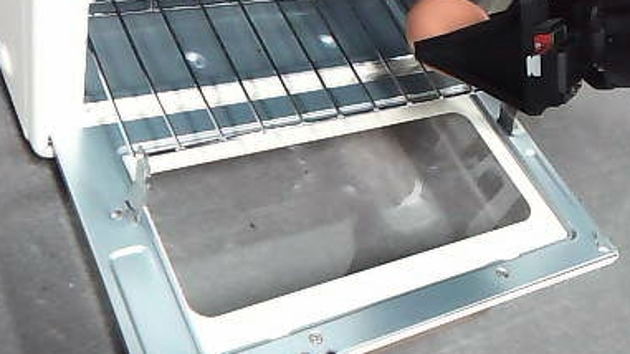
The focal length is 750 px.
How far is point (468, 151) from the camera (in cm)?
50.6
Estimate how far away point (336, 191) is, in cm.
47.1
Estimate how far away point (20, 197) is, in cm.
40.3
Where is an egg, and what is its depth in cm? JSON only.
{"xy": [437, 14], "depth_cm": 43.8}
